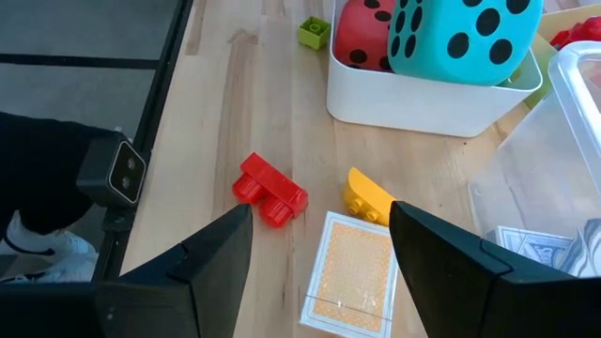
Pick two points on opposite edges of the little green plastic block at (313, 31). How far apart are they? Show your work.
True size ~ 4.0 cm
Endpoints: (308, 47), (318, 18)
Size in the image = sqrt((318 - 308)**2 + (47 - 18)**2) = 31 px
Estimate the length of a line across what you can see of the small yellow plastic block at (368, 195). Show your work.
True size ~ 3.4 cm
Endpoints: (361, 218), (373, 182)
Size in the image = sqrt((373 - 361)**2 + (218 - 182)**2) = 38 px
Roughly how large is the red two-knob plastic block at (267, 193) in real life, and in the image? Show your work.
True size ~ 6.1 cm
Endpoints: (241, 173), (297, 216)
Size in the image = sqrt((297 - 241)**2 + (216 - 173)**2) = 71 px
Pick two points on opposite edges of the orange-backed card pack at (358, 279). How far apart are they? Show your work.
True size ~ 6.6 cm
Endpoints: (313, 268), (395, 289)
Size in the image = sqrt((395 - 313)**2 + (289 - 268)**2) = 85 px
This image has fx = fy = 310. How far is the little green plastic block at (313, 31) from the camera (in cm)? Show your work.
Distance = focal length * true size / size in the image = 310 * 4.0 / 31 = 40.0 cm
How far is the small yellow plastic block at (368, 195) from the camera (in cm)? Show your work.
Distance = focal length * true size / size in the image = 310 * 3.4 / 38 = 27.7 cm
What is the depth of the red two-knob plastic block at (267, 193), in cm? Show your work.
Distance = focal length * true size / size in the image = 310 * 6.1 / 71 = 26.6 cm
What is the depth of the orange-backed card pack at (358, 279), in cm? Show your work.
Distance = focal length * true size / size in the image = 310 * 6.6 / 85 = 24.1 cm
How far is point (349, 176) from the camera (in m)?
0.270
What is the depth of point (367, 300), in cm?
23.3
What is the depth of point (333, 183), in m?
0.299
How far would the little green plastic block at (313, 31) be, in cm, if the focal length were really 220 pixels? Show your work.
Distance = focal length * true size / size in the image = 220 * 4.0 / 31 = 28.4 cm
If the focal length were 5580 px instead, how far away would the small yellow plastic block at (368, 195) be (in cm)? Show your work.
Distance = focal length * true size / size in the image = 5580 * 3.4 / 38 = 499.3 cm
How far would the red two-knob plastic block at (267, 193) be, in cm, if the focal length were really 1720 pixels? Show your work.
Distance = focal length * true size / size in the image = 1720 * 6.1 / 71 = 147.8 cm
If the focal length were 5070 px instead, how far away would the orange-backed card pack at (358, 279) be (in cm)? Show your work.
Distance = focal length * true size / size in the image = 5070 * 6.6 / 85 = 393.7 cm
